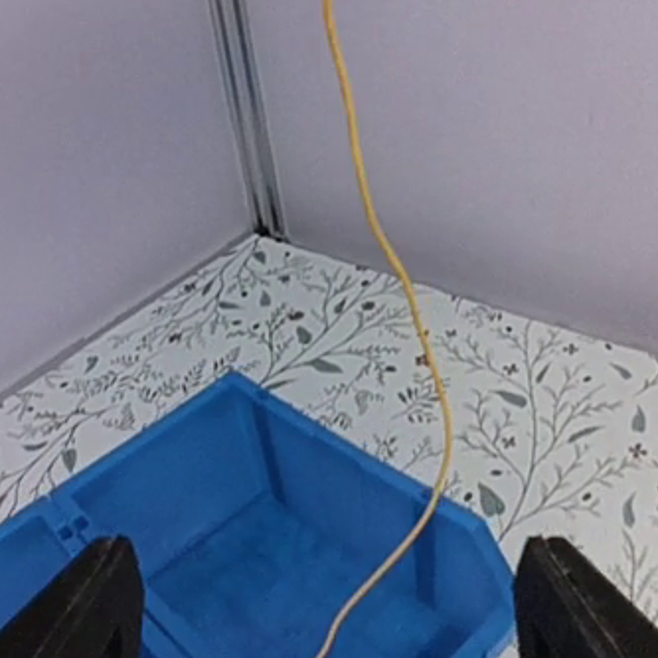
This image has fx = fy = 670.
Give the distance from the end effector fingertips to the blue bin at x=259, y=518. Report lengths in centimetres.
40.2 centimetres
